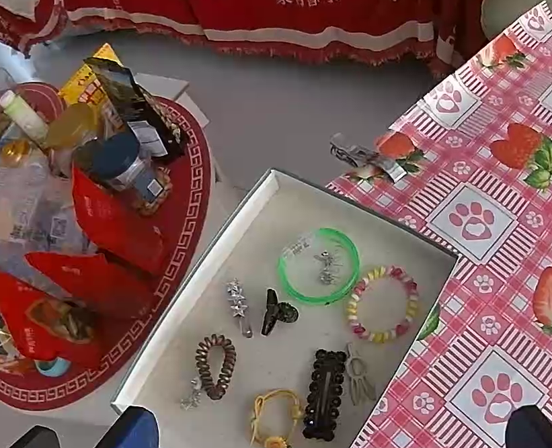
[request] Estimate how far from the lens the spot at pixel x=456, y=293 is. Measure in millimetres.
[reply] 353 mm
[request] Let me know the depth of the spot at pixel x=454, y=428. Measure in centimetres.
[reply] 29.4 cm
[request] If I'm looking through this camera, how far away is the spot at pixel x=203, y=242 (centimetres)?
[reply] 72.2 cm
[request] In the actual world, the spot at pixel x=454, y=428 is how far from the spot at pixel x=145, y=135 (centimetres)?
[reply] 69.6 cm
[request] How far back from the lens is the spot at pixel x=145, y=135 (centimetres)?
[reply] 75.1 cm
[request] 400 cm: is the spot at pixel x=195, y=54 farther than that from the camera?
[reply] No
